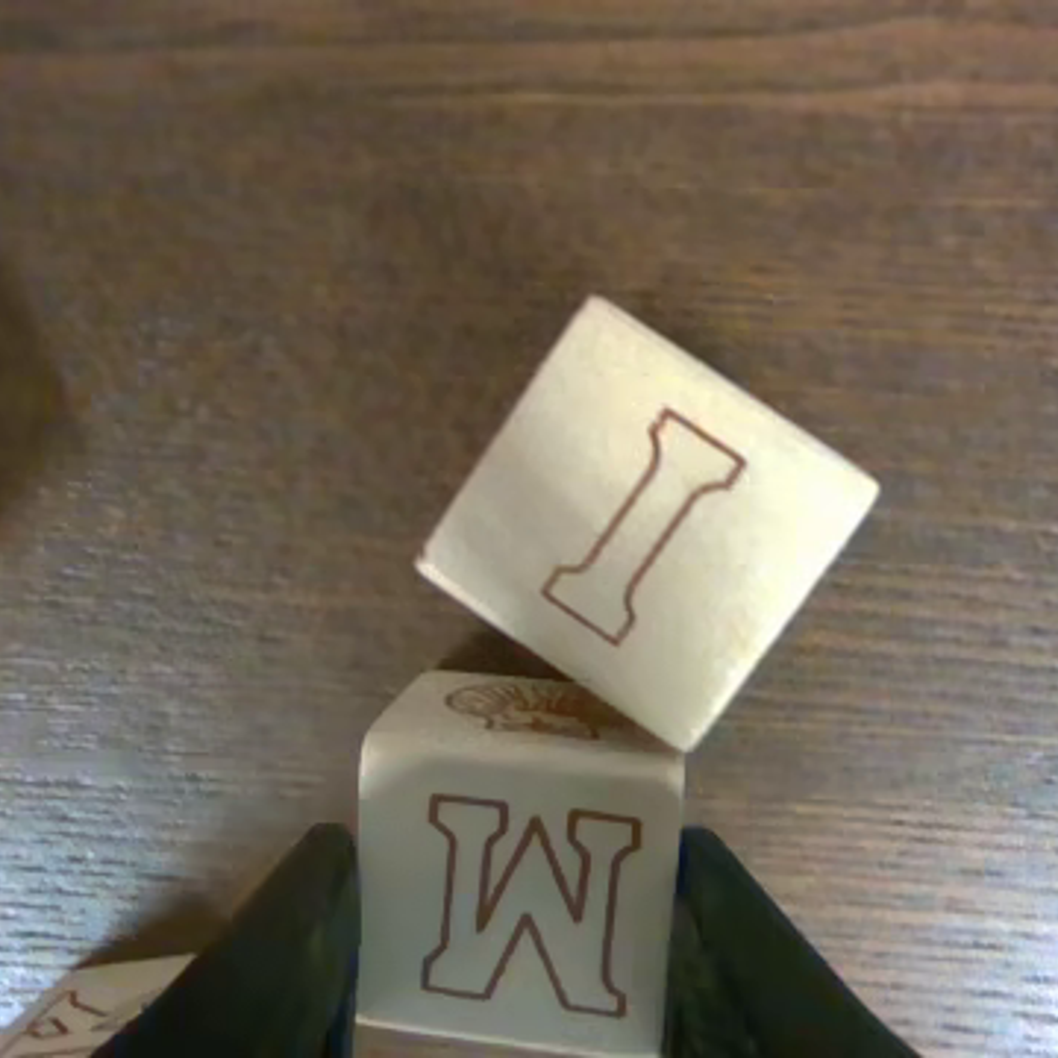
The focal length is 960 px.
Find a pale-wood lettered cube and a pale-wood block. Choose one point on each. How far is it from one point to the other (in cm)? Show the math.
Pale-wood lettered cube: pixel (518, 783), depth ≈ 8.8 cm
Pale-wood block: pixel (653, 515), depth ≈ 8.5 cm
Gap in the image plane ≈ 2.7 cm
Depth gap = 8.8 - 8.5 = 0.3 cm
Straight-line distance = √(gap in the image plane² + depth gap²) = √(2.7² + 0.3²) = 2.7 cm
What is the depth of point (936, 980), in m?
0.11
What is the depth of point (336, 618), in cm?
12.1
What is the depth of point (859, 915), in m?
0.12
